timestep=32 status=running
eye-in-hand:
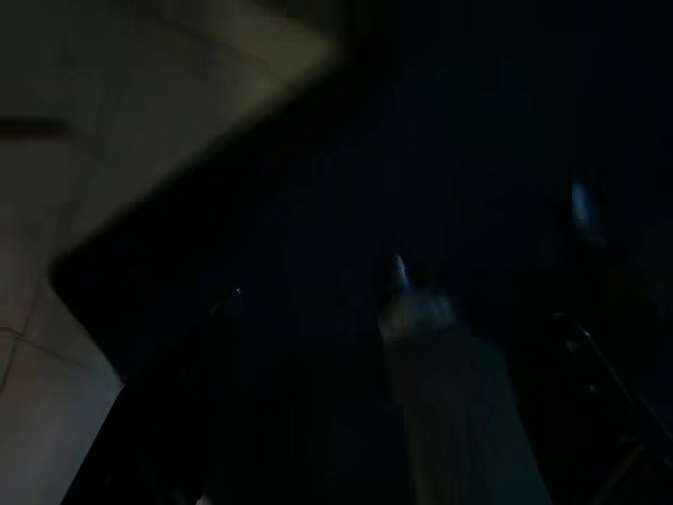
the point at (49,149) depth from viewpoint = 82.5 centimeters
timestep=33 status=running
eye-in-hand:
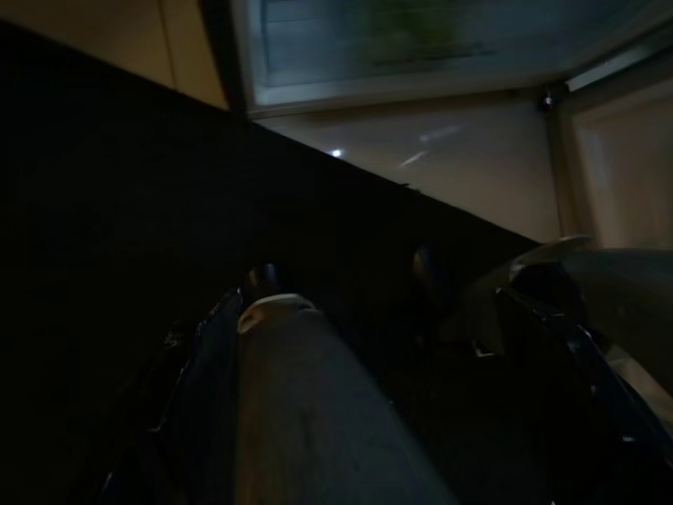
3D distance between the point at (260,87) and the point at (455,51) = 25.1 centimeters
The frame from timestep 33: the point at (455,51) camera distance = 52.8 centimeters
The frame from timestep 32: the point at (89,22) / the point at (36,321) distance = 57.9 centimeters
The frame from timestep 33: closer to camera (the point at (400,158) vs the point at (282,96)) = The point at (282,96)
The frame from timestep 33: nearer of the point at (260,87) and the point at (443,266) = The point at (260,87)
